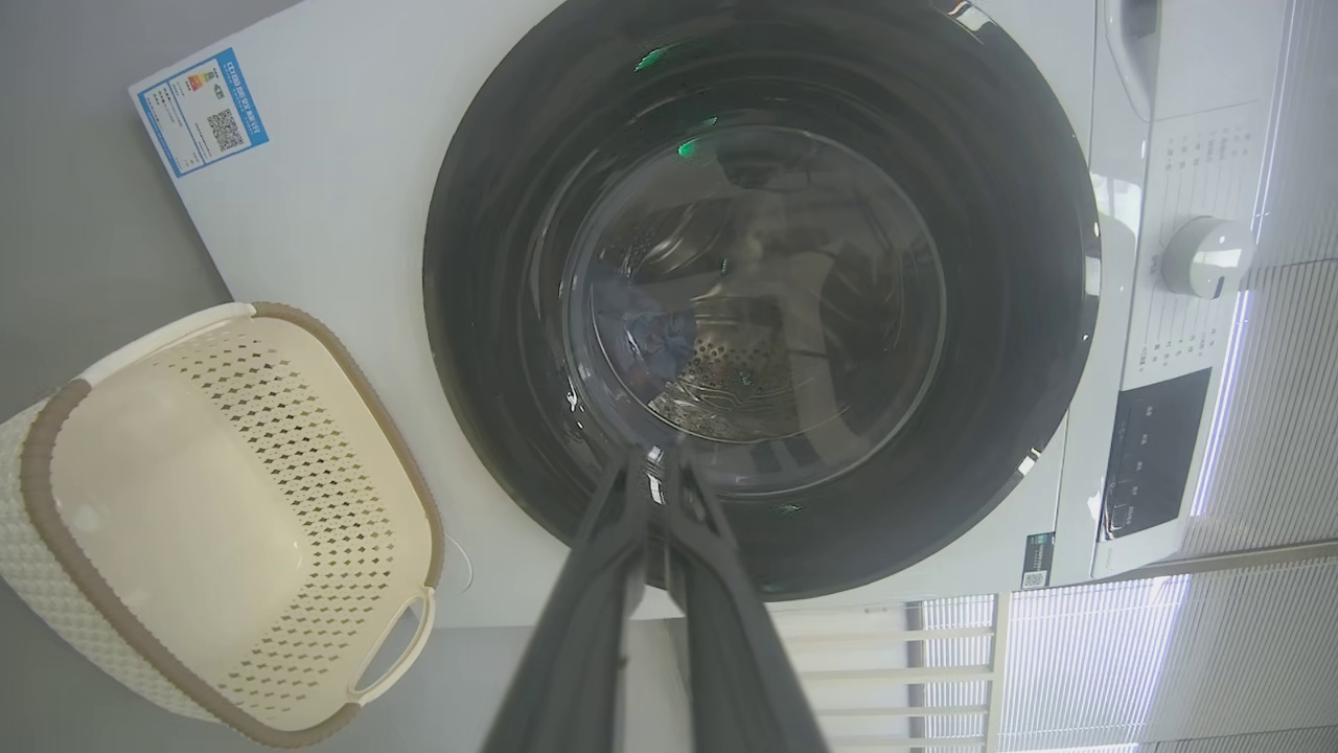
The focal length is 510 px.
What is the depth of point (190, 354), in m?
0.390
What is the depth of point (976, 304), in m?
0.365
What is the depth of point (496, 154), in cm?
33.8
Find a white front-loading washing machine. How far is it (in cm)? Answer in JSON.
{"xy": [713, 226], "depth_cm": 40.2}
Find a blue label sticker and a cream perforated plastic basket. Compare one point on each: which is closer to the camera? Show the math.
Blue label sticker: at (197, 103), depth ≈ 37.5 cm
Cream perforated plastic basket: at (221, 526), depth ≈ 43.5 cm
Comparison: 37.5 < 43.5
Closer to the camera: blue label sticker
